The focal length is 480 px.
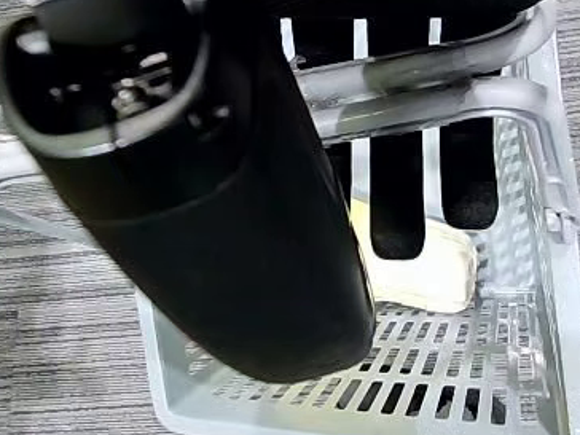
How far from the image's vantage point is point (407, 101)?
9.5cm

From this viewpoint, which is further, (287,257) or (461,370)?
(461,370)

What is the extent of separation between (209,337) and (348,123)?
51 millimetres

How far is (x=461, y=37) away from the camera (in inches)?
3.47

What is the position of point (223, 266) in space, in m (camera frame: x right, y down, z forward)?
(-0.009, 0.006, 0.067)

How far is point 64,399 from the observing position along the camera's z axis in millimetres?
698

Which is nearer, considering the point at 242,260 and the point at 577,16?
the point at 242,260

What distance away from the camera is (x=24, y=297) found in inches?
28.97

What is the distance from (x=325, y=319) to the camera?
0.083 m

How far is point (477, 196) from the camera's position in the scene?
0.124 m

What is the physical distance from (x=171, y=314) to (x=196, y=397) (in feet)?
0.955

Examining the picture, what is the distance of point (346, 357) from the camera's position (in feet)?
0.304

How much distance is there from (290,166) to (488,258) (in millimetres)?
446

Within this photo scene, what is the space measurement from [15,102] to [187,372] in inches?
12.73

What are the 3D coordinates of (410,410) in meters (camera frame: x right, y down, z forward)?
(0.081, 0.128, 0.325)

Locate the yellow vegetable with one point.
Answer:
[431, 263]

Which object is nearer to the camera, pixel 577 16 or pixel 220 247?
pixel 220 247

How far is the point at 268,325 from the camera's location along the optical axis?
7.8 centimetres
